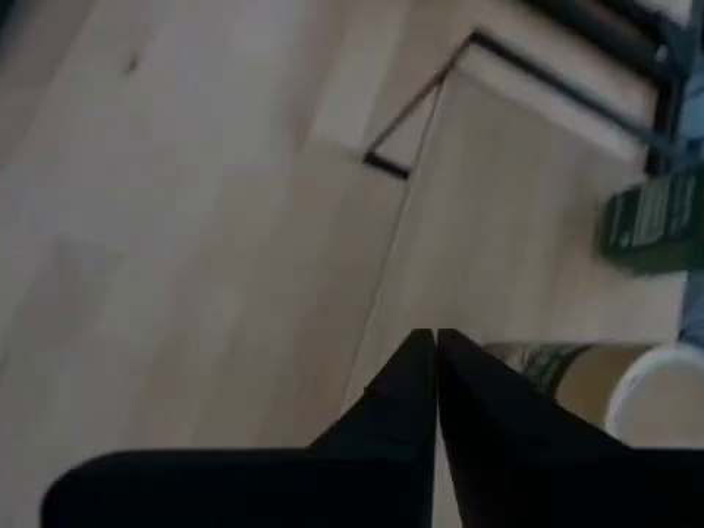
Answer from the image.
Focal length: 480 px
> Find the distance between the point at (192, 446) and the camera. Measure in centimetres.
~33.5 cm
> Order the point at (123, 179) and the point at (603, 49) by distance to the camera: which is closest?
The point at (123, 179)
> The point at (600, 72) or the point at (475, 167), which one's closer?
The point at (475, 167)
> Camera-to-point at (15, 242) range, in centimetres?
~32.5 cm
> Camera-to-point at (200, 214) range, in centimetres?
~36.0 cm
